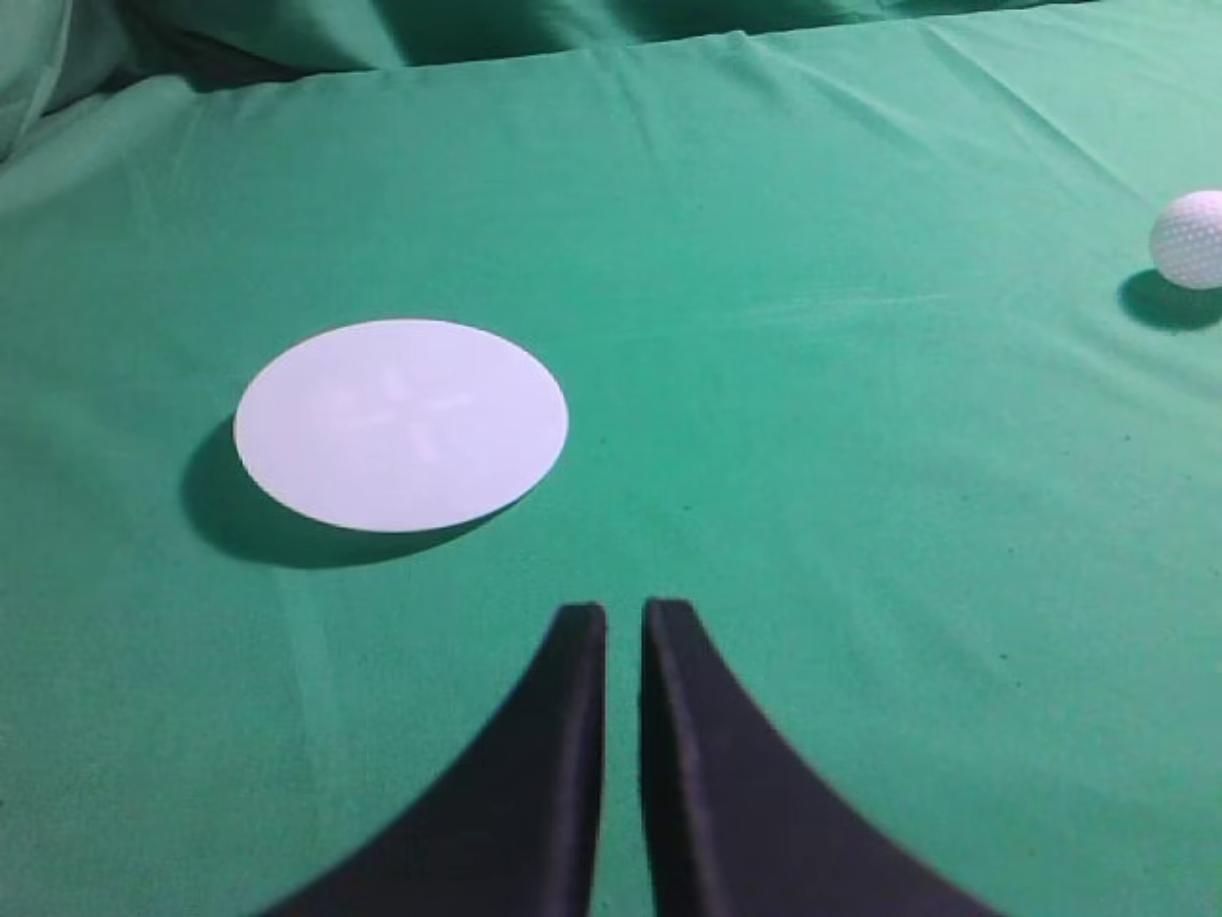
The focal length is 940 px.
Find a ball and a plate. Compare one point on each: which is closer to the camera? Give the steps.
Ball: pixel (1188, 237), depth ≈ 37.7 cm
Plate: pixel (403, 423), depth ≈ 34.2 cm
Comparison: 34.2 < 37.7
Closer to the camera: plate
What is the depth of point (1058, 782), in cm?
23.5
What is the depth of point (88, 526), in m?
0.316
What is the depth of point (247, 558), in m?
0.303
